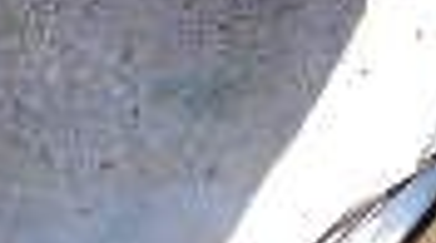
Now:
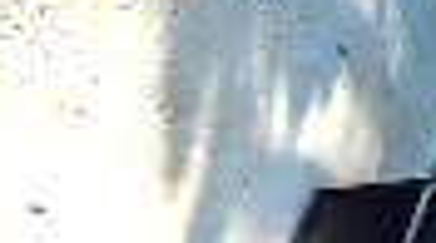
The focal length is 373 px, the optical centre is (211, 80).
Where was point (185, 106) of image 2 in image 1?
out of view
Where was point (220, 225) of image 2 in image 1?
out of view
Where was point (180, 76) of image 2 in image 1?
out of view
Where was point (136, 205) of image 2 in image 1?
out of view
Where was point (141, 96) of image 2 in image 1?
out of view
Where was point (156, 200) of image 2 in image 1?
out of view
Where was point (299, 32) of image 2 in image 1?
out of view
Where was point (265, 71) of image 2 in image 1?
out of view
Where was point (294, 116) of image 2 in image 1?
out of view
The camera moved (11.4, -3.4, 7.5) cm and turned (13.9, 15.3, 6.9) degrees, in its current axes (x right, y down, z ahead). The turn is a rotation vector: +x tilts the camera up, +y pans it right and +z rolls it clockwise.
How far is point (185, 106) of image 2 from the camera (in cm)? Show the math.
Same point in image 1: out of view, so can't triangulate
Depth ≈ 16.4 cm
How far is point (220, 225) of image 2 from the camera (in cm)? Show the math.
Same point in image 1: out of view, so can't triangulate
Depth ≈ 19.6 cm
